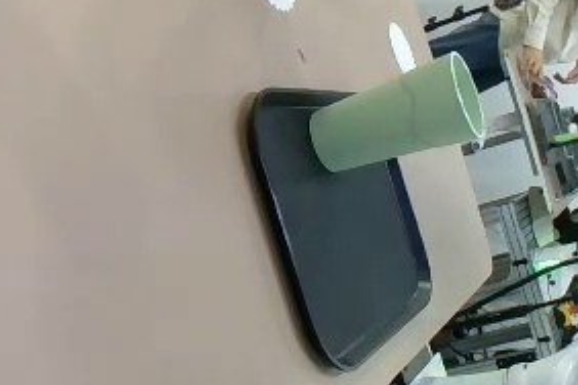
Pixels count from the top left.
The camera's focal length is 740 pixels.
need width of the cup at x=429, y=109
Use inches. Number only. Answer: 2.6
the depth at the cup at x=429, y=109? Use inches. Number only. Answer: 25.6
